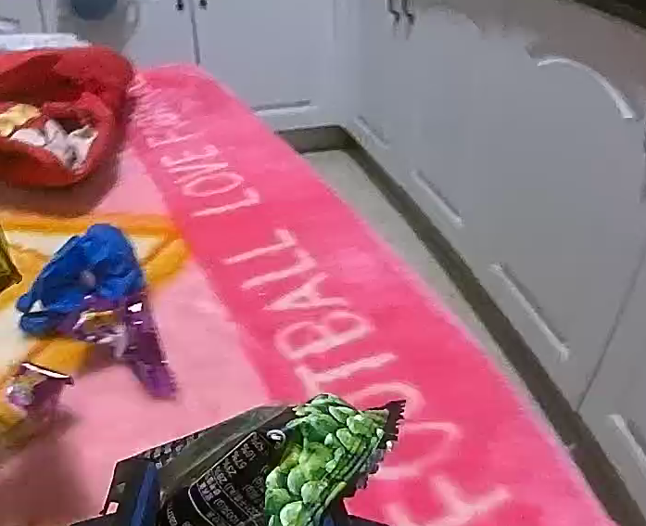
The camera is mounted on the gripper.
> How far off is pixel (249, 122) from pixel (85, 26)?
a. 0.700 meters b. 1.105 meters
b
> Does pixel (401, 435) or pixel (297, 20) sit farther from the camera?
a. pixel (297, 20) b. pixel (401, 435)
a
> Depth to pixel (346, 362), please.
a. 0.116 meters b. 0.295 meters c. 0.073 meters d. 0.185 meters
b
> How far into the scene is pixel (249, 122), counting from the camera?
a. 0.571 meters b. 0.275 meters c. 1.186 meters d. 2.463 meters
a
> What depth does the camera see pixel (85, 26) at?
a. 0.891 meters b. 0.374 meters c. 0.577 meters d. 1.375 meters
d
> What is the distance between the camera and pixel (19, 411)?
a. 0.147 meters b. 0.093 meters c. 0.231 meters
c
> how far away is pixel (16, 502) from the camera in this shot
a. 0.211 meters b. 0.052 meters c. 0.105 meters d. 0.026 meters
a
